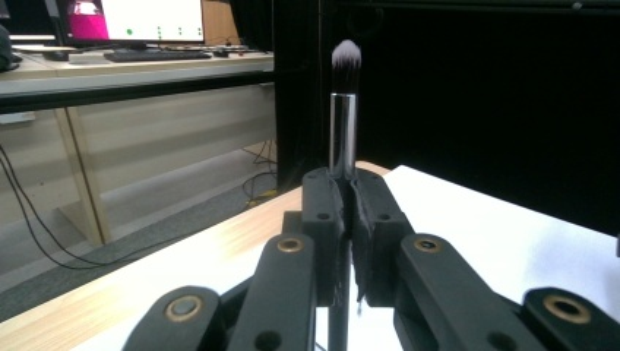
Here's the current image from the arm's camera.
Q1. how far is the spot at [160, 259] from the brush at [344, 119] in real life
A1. 39.1 centimeters

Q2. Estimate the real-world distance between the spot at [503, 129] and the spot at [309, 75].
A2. 80.4 centimeters

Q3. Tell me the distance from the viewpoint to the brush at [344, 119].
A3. 9.5 centimeters

